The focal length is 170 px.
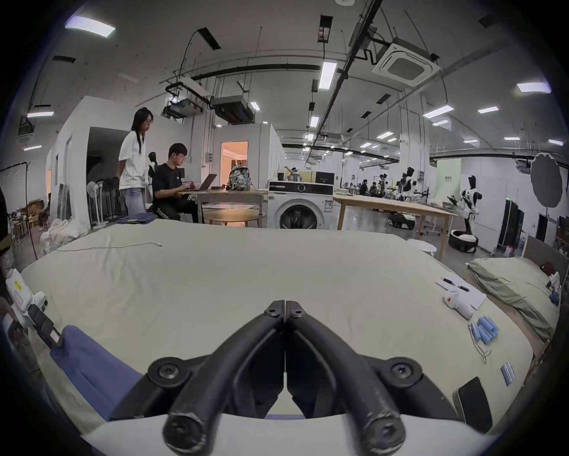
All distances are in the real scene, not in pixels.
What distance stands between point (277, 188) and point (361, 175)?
726.0cm

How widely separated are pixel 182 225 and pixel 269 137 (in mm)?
6011

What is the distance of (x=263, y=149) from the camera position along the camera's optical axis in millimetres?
5967

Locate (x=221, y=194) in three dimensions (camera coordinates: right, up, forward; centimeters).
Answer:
(-64.8, 35.2, 164.8)

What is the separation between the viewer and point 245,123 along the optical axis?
5693mm

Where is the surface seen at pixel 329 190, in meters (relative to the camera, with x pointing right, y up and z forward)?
(0.405, 0.334, 1.451)

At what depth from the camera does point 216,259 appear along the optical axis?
0.58 m

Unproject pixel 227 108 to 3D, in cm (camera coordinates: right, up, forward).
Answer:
(-183.0, 385.4, 436.4)

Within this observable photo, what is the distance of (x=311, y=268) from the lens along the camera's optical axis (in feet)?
1.87

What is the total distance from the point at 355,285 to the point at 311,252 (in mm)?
262

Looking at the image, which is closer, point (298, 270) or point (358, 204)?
point (298, 270)

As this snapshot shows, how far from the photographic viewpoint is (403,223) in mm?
3452

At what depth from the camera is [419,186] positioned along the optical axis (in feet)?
15.97

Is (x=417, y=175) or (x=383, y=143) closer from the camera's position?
(x=417, y=175)

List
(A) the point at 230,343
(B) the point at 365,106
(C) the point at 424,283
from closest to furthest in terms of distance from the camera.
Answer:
(A) the point at 230,343, (C) the point at 424,283, (B) the point at 365,106

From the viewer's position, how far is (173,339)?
0.24 meters

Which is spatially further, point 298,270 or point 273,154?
point 273,154

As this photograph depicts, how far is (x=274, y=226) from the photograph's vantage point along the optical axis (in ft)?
5.18

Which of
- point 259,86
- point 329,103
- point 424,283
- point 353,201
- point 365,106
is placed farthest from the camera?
point 365,106

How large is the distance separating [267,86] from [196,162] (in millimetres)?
4422

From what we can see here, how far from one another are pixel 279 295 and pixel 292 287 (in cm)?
5.2

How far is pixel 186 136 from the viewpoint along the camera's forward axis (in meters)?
5.11

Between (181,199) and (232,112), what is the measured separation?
4469mm
